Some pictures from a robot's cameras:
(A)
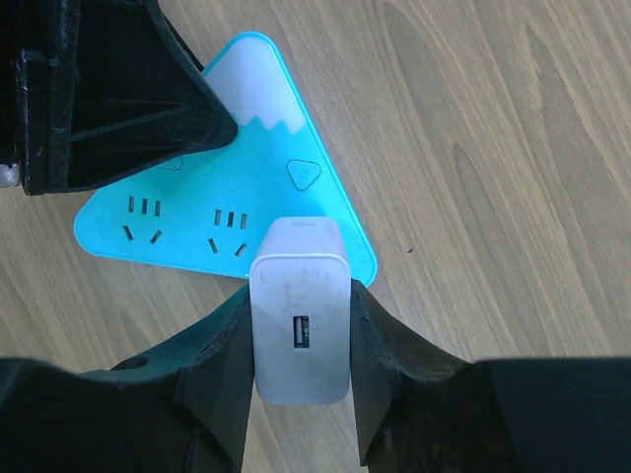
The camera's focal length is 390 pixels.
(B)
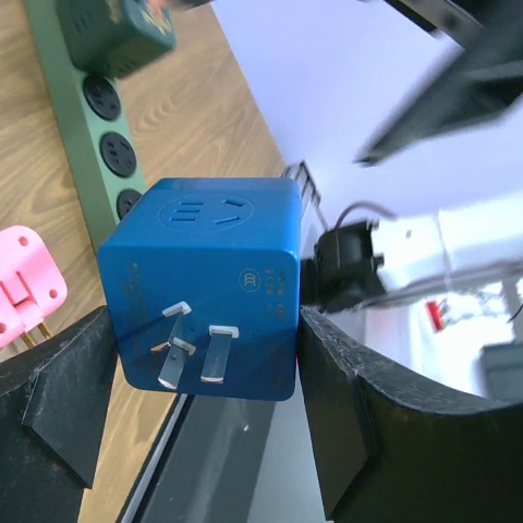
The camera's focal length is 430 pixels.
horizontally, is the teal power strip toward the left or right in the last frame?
Left
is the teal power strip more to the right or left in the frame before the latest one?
Left
